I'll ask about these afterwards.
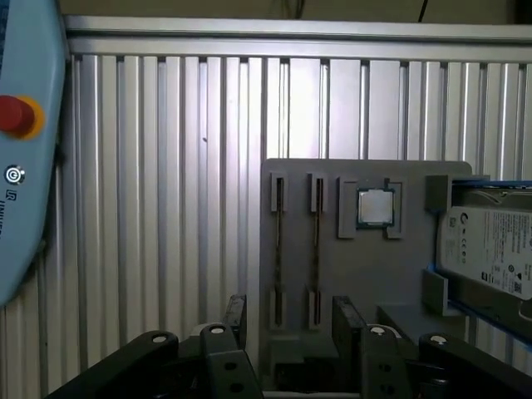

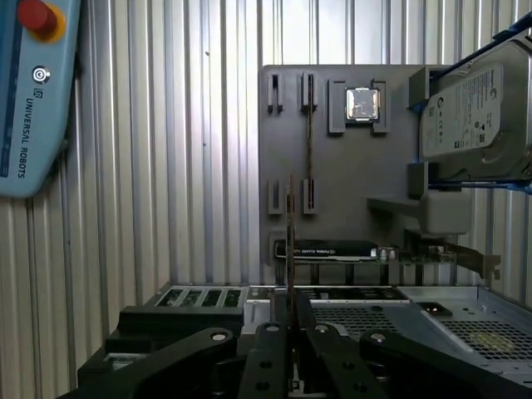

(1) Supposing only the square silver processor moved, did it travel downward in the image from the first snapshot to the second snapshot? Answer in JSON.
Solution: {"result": "no"}
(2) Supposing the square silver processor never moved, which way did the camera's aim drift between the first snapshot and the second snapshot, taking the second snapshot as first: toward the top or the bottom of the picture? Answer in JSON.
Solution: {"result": "the top"}
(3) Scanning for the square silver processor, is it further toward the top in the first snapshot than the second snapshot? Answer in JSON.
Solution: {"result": "no"}
